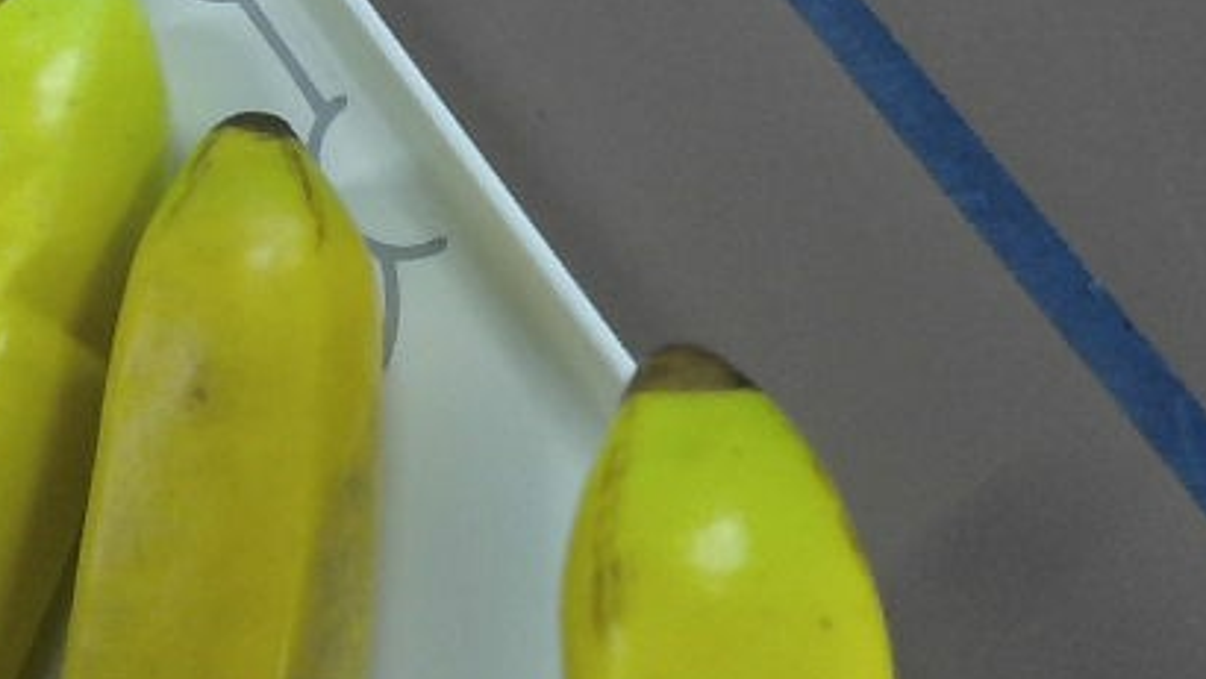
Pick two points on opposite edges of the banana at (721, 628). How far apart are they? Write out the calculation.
True size ≈ 2.8 cm
Endpoints: (564, 636), (884, 621)
Size in the image = √((884 - 564)² + (636 - 621)²) = 320 px
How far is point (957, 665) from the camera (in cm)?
19.1
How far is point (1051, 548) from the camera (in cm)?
19.5
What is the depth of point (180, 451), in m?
0.169
